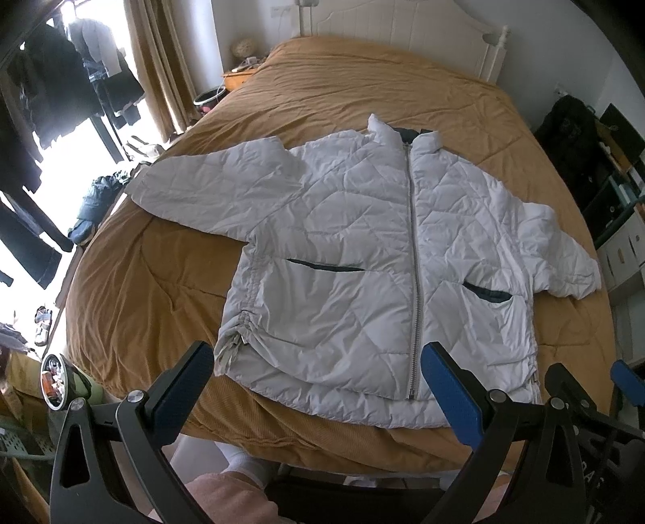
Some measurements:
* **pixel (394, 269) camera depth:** 42.4 cm
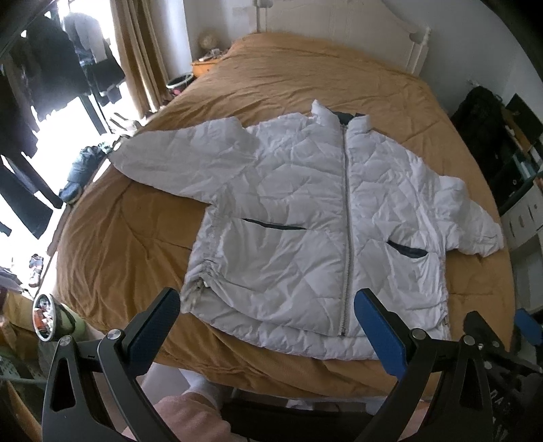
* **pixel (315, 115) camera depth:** 63.3 cm
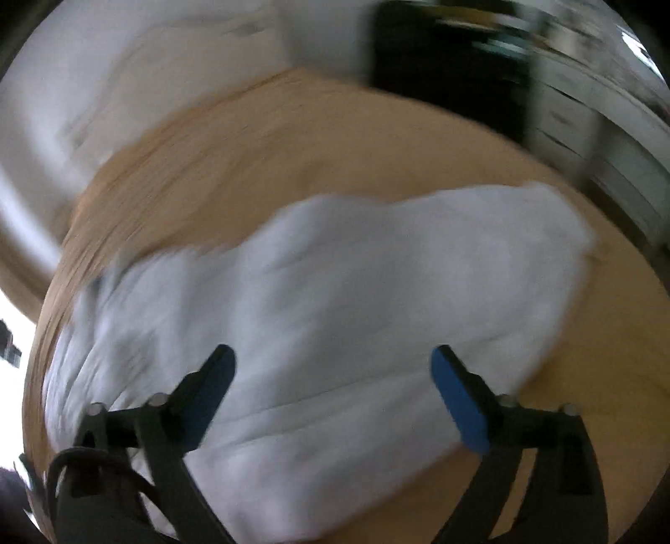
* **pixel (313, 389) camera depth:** 16.9 cm
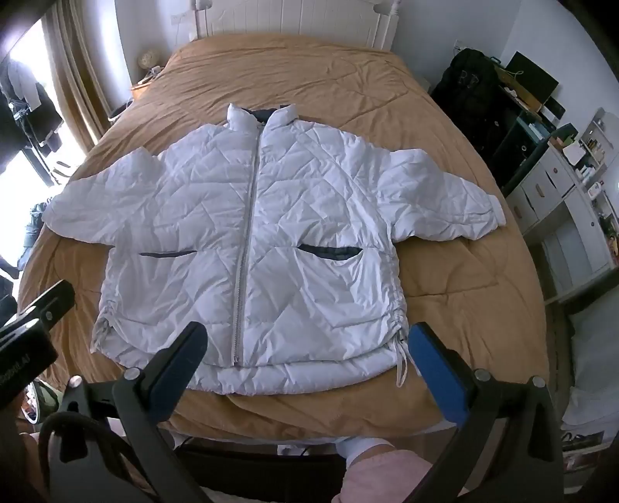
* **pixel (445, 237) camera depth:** 46.1 cm
